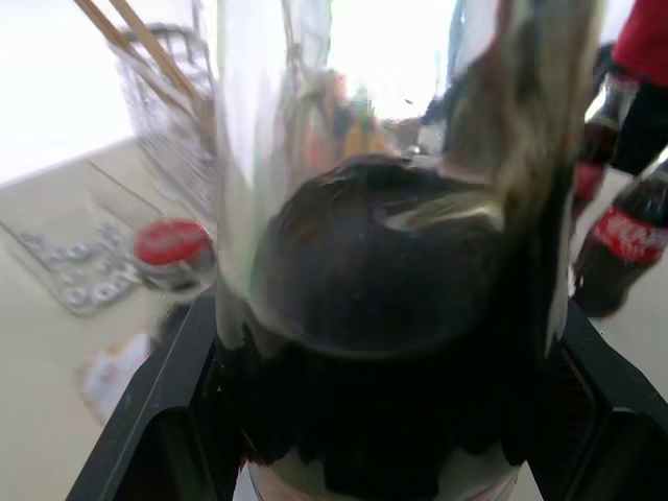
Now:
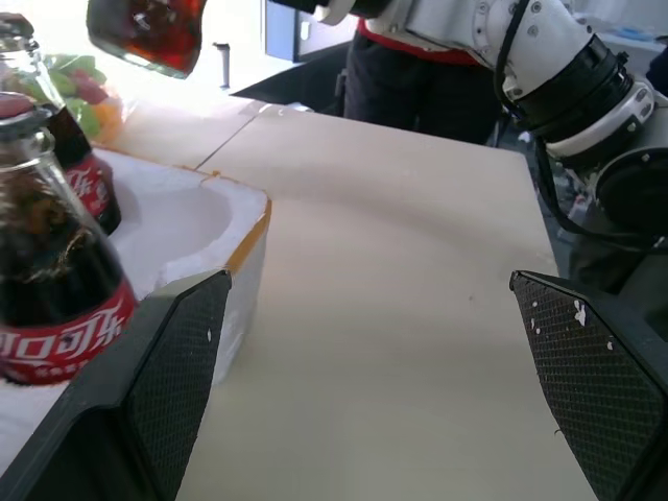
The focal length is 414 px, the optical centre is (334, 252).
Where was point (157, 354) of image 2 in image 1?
on the gripper
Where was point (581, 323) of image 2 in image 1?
on the gripper
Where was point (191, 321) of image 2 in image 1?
on the gripper
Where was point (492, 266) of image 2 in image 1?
out of view
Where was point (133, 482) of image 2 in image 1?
on the gripper
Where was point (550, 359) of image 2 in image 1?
on the gripper
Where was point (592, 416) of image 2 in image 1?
on the gripper
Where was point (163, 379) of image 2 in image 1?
on the gripper
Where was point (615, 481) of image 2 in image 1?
on the gripper
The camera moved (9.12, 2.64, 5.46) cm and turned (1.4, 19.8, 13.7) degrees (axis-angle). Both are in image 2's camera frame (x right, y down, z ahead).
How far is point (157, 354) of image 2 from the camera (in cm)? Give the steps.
In image 1: it moves with the camera, so can't triangulate
Depth ~ 6.3 cm
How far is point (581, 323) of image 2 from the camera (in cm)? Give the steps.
In image 1: it moves with the camera, so can't triangulate
Depth ~ 7.5 cm
